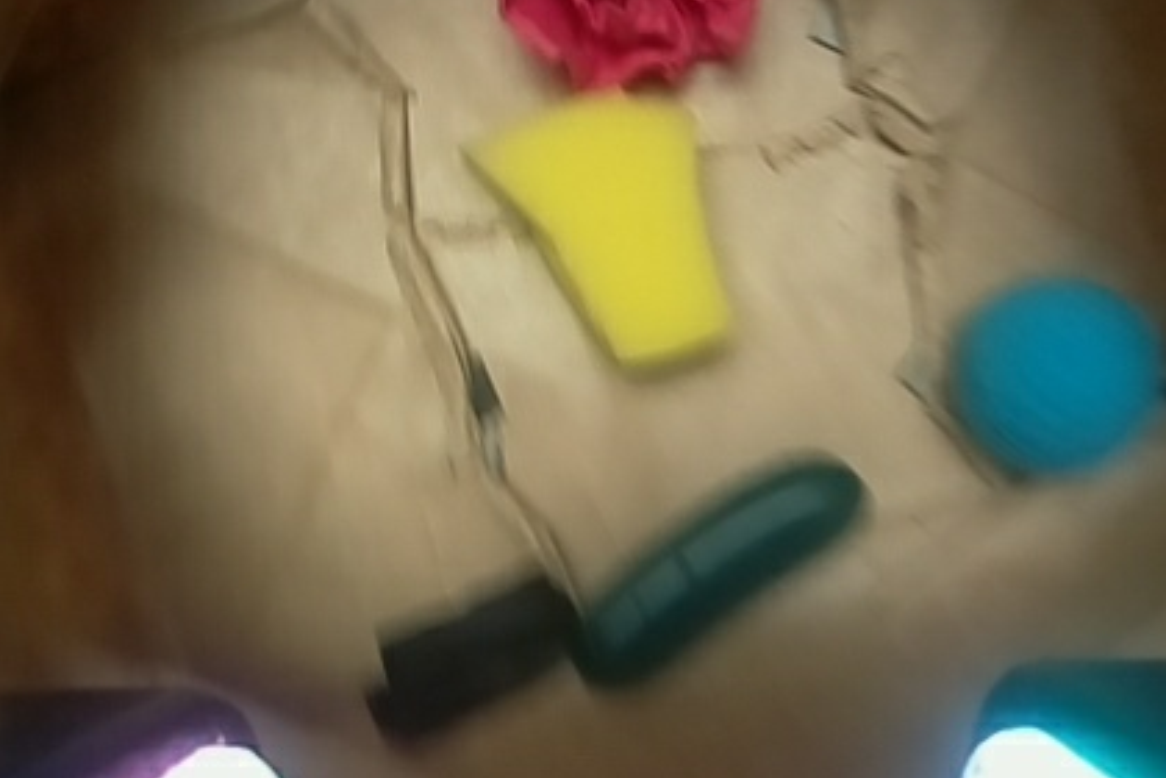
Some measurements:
Find which of the teal-blue ball and the plastic pickle lies farther from the camera.
a) the plastic pickle
b) the teal-blue ball
a) the plastic pickle
Give your best guess for how wide the yellow sponge is.
a) 4cm
b) 10cm
c) 6cm
a) 4cm
How much does the yellow sponge measure along its longest side?
a) 3cm
b) 6cm
c) 2cm
d) 4cm
b) 6cm
Find the depth of the bag.
a) 21cm
b) 41cm
c) 80cm
a) 21cm
